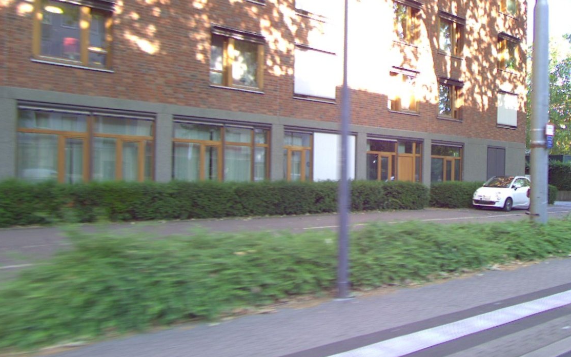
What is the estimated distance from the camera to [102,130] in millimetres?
15681

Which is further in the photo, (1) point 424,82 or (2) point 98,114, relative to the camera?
(1) point 424,82

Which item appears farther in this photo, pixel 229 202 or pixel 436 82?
pixel 436 82

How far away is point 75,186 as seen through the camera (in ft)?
44.9

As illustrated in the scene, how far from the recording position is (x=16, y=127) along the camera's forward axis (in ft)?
47.4

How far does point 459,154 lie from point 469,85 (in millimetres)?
3445

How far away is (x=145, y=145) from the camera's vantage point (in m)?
16.6

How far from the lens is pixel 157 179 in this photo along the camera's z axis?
16093mm

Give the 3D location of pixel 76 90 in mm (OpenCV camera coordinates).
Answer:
(-5732, -2356, 15046)

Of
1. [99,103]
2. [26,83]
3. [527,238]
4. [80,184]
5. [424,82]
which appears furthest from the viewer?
[424,82]

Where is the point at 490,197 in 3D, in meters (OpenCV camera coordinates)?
(8.47, 0.76, 20.11)

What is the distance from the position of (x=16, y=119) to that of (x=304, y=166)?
30.7 feet

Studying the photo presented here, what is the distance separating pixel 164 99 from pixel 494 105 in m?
17.7

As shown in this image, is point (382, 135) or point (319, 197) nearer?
point (319, 197)

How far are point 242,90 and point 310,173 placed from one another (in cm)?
408

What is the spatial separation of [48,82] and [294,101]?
7.96 meters

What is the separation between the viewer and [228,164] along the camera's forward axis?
18132 millimetres

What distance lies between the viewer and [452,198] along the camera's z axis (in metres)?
21.3

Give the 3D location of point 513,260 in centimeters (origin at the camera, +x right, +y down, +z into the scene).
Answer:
(326, 113, 692)

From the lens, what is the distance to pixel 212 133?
17.7 m

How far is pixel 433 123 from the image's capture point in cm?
2326

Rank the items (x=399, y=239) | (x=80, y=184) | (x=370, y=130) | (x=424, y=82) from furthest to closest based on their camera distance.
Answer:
(x=424, y=82) → (x=370, y=130) → (x=80, y=184) → (x=399, y=239)

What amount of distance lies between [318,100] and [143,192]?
7.98 metres
